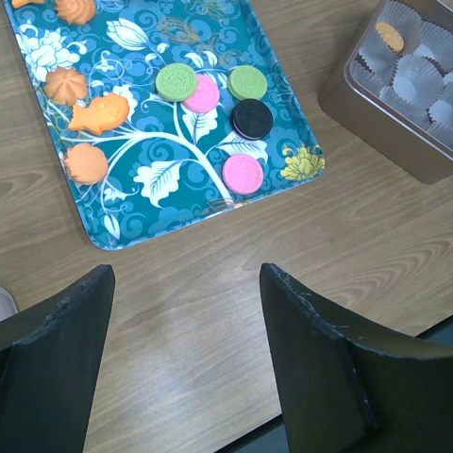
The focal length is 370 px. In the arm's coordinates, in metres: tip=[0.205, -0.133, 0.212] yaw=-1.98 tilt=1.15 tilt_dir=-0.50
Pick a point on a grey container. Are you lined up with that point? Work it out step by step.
Grey container: at (372, 120)
Spot straight below the gripper: (145, 303)
Offset right in the picture ≈ 0.244 m
Offset up in the picture ≈ 0.201 m
Picture right, in the arm's axes = (cos(yaw), sin(yaw)) = (cos(-1.98), sin(-1.98)) = (-0.398, -0.917)
Picture up, in the arm's axes = (-sin(yaw), cos(yaw)) = (0.917, -0.398)
Move = offset right × picture right + offset up × picture up = 0.244 × (-0.398, -0.917) + 0.201 × (0.917, -0.398) = (0.087, -0.304) m
Goal = tip + move = (0.205, -0.133) + (0.087, -0.304) = (0.292, -0.437) m
Length of the move = √(0.087² + (-0.304)²) = 0.316 m
Lined up (within 0.02 m)? 0.316 ≥ 0.02, so no
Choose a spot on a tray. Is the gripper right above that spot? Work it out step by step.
Tray: at (162, 186)
Spot straight below the gripper: (145, 303)
Offset right in the picture ≈ 0.013 m
Offset up in the picture ≈ 0.115 m
Picture right, in the arm's axes = (cos(yaw), sin(yaw)) = (cos(-1.98), sin(-1.98)) = (-0.398, -0.917)
Picture up, in the arm's axes = (-sin(yaw), cos(yaw)) = (0.917, -0.398)
Move = offset right × picture right + offset up × picture up = 0.013 × (-0.398, -0.917) + 0.115 × (0.917, -0.398) = (0.100, -0.058) m
Goal = tip + move = (0.205, -0.133) + (0.100, -0.058) = (0.305, -0.191) m
Length of the move = √(0.100² + (-0.058)²) = 0.116 m
Lined up (within 0.02 m)? 0.116 ≥ 0.02, so no
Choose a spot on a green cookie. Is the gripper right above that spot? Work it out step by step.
Green cookie: at (177, 79)
Spot straight below the gripper: (145, 303)
Offset right in the picture ≈ 0.025 m
Offset up in the picture ≈ 0.229 m
Picture right, in the arm's axes = (cos(yaw), sin(yaw)) = (cos(-1.98), sin(-1.98)) = (-0.398, -0.917)
Picture up, in the arm's axes = (-sin(yaw), cos(yaw)) = (0.917, -0.398)
Move = offset right × picture right + offset up × picture up = 0.025 × (-0.398, -0.917) + 0.229 × (0.917, -0.398) = (0.200, -0.114) m
Goal = tip + move = (0.205, -0.133) + (0.200, -0.114) = (0.405, -0.247) m
Length of the move = √(0.200² + (-0.114)²) = 0.230 m
Lined up (within 0.02 m)? 0.230 ≥ 0.02, so no
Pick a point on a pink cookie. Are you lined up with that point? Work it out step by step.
Pink cookie: at (204, 99)
Spot straight below the gripper: (145, 303)
Offset right in the picture ≈ 0.055 m
Offset up in the picture ≈ 0.215 m
Picture right, in the arm's axes = (cos(yaw), sin(yaw)) = (cos(-1.98), sin(-1.98)) = (-0.398, -0.917)
Picture up, in the arm's axes = (-sin(yaw), cos(yaw)) = (0.917, -0.398)
Move = offset right × picture right + offset up × picture up = 0.055 × (-0.398, -0.917) + 0.215 × (0.917, -0.398) = (0.175, -0.136) m
Goal = tip + move = (0.205, -0.133) + (0.175, -0.136) = (0.380, -0.269) m
Length of the move = √(0.175² + (-0.136)²) = 0.222 m
Lined up (within 0.02 m)? 0.222 ≥ 0.02, so no
